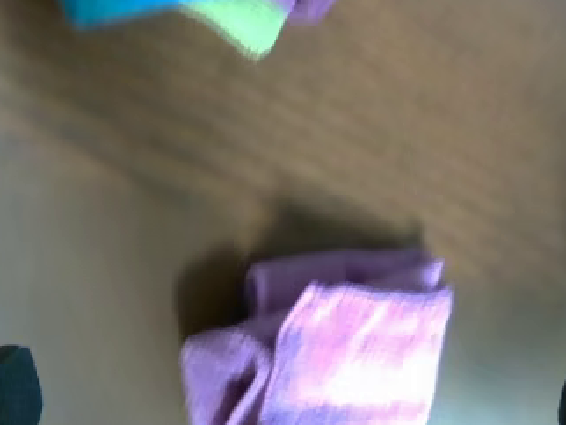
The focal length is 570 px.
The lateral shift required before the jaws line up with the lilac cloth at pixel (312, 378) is 0.9 cm right.
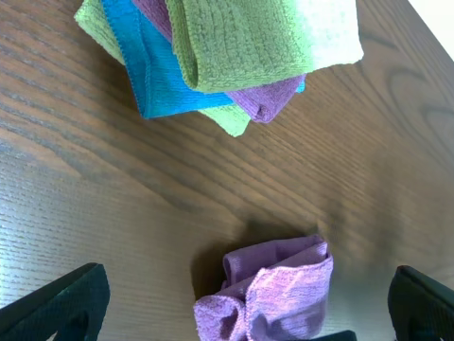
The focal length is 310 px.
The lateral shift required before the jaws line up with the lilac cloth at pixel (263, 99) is 1.3 cm right.
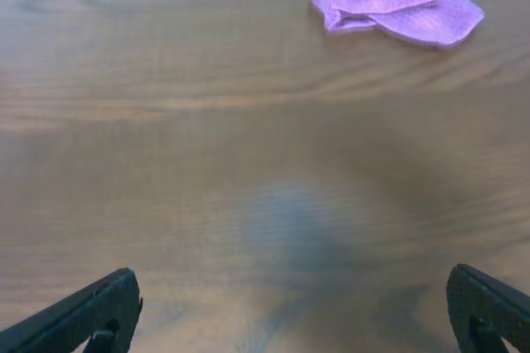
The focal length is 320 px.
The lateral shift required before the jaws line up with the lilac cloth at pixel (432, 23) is 16.0 cm right.
